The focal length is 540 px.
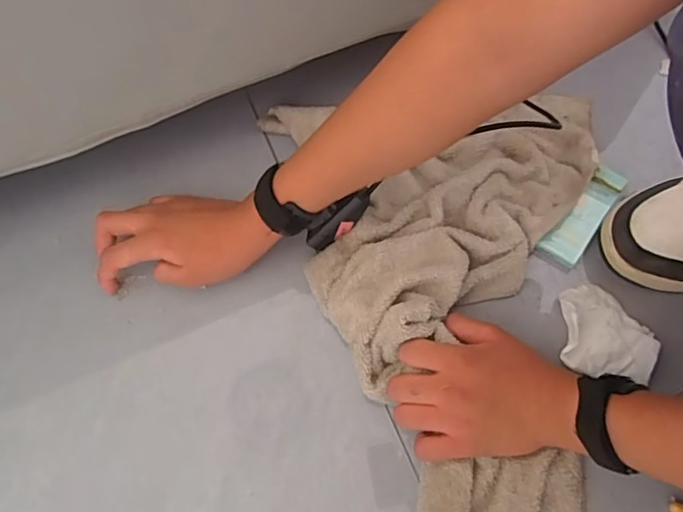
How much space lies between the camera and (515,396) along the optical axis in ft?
1.315

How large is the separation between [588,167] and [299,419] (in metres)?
0.353

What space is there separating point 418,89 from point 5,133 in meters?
0.328

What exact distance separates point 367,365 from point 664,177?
1.140 ft

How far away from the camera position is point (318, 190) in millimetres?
421

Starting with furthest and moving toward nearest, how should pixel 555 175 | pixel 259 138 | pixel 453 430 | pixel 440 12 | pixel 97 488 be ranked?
1. pixel 259 138
2. pixel 555 175
3. pixel 97 488
4. pixel 453 430
5. pixel 440 12

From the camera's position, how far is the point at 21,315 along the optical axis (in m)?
0.524

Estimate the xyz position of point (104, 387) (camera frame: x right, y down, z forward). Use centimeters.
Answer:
(-20.5, 11.4, 48.3)

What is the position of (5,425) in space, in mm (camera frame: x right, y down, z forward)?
(-282, 144, 476)

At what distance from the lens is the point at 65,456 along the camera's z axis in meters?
0.465

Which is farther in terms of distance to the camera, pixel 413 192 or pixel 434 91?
pixel 413 192

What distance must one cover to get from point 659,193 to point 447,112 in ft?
0.832

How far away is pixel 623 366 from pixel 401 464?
0.204m

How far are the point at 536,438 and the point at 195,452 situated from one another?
0.912 feet

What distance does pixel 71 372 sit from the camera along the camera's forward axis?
49.2cm

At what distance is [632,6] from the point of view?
240mm

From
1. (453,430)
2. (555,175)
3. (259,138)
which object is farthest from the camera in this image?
(259,138)

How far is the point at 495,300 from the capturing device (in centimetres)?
48.6

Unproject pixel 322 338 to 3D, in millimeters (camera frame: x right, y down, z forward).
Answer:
(-16, 75, 486)

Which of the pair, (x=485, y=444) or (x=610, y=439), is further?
(x=485, y=444)

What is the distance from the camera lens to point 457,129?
1.161ft

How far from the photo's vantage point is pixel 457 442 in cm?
40.7
